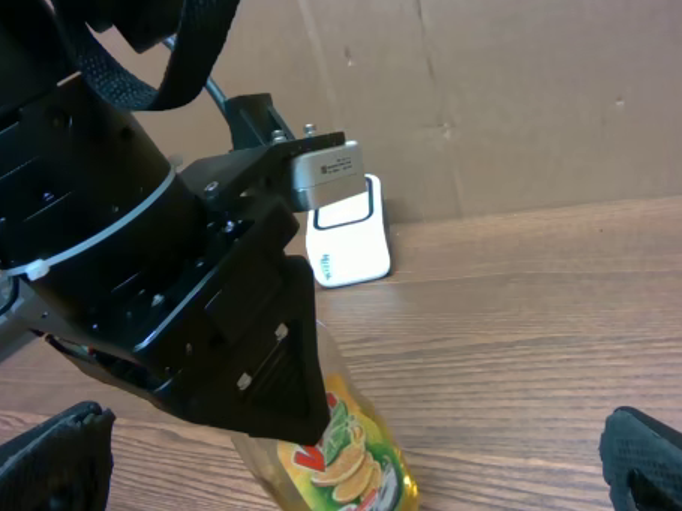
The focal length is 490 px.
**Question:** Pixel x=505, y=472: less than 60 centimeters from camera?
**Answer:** Yes

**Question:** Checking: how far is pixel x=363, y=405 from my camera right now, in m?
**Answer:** About 0.236 meters

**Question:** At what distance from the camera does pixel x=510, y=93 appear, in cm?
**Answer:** About 53.7 centimeters

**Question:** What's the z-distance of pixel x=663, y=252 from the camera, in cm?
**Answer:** About 43.2 centimeters

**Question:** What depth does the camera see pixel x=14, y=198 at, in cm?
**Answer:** About 12.7 centimeters

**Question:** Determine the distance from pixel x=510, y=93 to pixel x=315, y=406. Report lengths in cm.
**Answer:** About 46.4 centimeters

